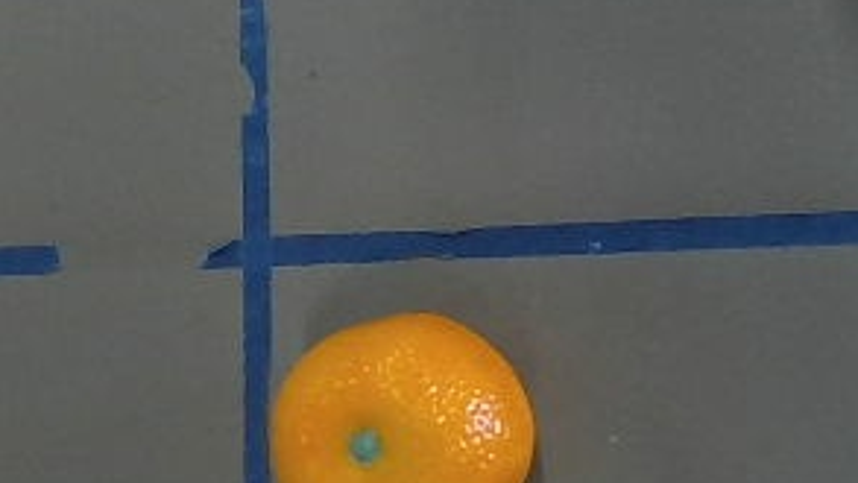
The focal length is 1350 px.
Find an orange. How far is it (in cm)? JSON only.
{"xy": [399, 414], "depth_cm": 37.3}
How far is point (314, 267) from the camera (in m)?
0.438
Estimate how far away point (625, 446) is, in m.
0.412
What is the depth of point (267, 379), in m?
0.439
